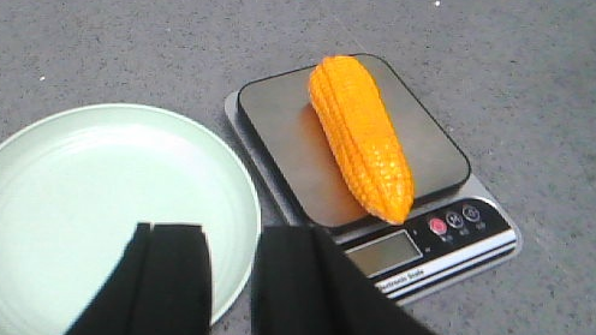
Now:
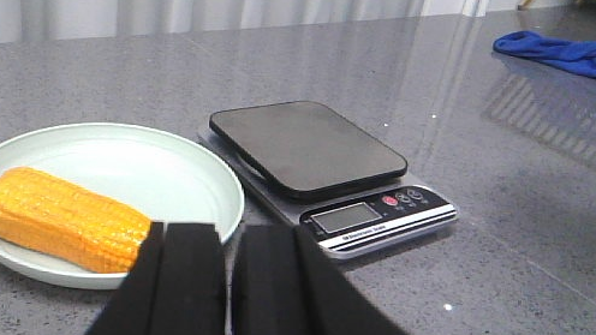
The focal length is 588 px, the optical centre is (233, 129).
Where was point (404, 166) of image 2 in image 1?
[466, 175]
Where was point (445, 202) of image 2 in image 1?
[506, 225]
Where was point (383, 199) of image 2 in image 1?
[430, 224]
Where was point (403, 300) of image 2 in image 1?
out of view
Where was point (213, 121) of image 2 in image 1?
[240, 101]
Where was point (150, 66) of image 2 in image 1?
out of view
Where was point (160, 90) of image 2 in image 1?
[194, 11]
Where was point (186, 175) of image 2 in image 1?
[206, 170]
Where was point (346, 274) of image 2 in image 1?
hidden
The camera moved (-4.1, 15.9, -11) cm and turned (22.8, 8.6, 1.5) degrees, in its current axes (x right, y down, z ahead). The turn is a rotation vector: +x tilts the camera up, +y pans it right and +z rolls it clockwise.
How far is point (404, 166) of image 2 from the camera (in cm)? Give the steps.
Same point in image 1: (466, 175)
Lens distortion: small
Without the rotation = (466, 175) rotated by (-22.8, -8.6, -1.5) degrees = (393, 418)
Parallax in y = 418 - 166 = 252 px
Pixels from centre = 418 - 129 = 289 px
Depth = (focal length * move down - pixels from centre * move ahead) / parallax = (588 * 15.9 - 289 * (-11)) / 252 = (9349.2 - (-3179)) / 252 = 12528.2 / 252 = 49.7 cm
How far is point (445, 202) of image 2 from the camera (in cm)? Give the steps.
Same point in image 1: (506, 225)
Lens distortion: small
Without the rotation = (506, 225) rotated by (-22.8, -8.6, -1.5) degrees = (443, 475)
Parallax in y = 475 - 202 = 273 px
Pixels from centre = 475 - 129 = 346 px
Depth = (focal length * move down - pixels from centre * move ahead) / parallax = (588 * 15.9 - 346 * (-11)) / 273 = (9349.2 - (-3806)) / 273 = 13155.2 / 273 = 48.2 cm
